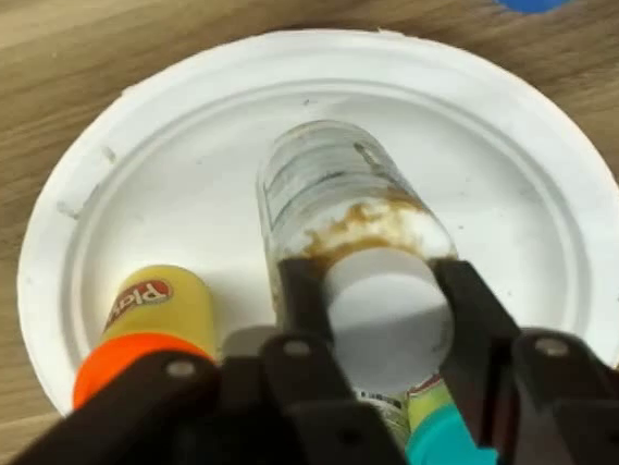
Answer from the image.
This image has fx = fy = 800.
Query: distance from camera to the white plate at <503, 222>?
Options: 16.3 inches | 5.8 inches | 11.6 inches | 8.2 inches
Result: 11.6 inches
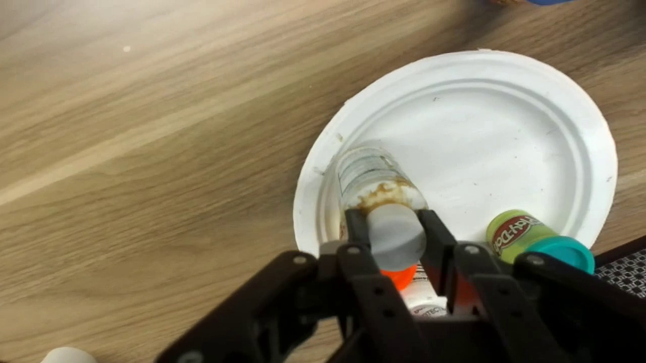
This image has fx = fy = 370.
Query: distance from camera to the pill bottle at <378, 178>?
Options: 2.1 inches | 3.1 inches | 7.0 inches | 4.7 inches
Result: 7.0 inches
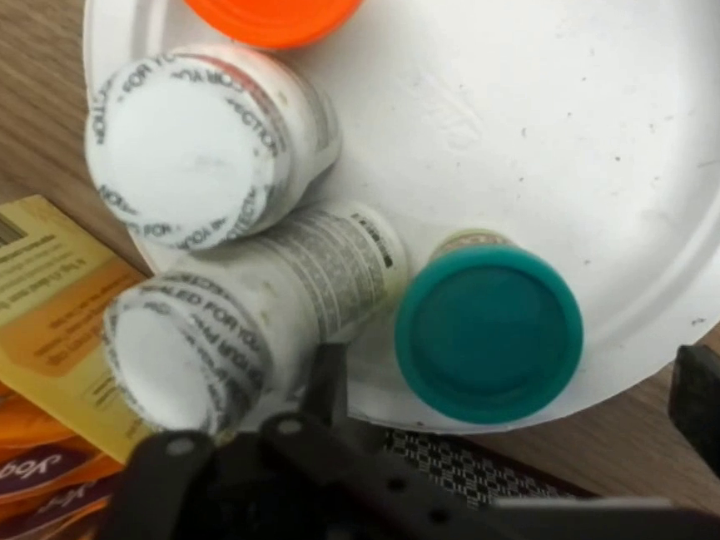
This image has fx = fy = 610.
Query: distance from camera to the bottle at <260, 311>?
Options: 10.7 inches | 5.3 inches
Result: 5.3 inches
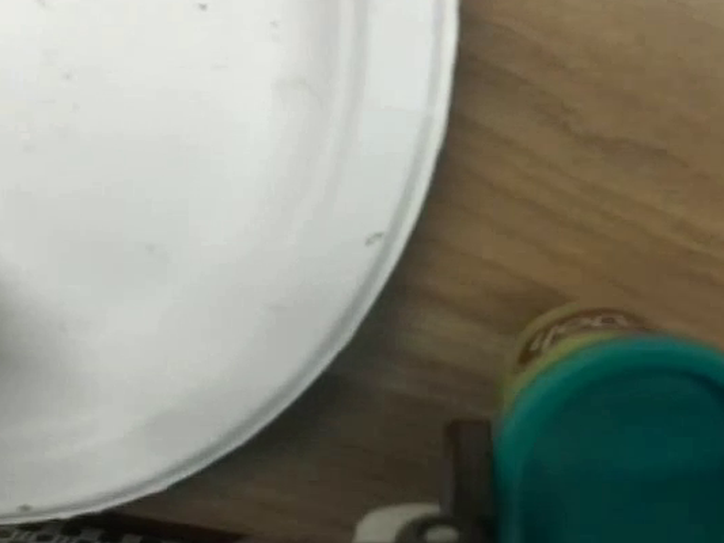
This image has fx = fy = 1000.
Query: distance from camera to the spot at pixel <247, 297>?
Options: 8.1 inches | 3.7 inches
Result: 8.1 inches
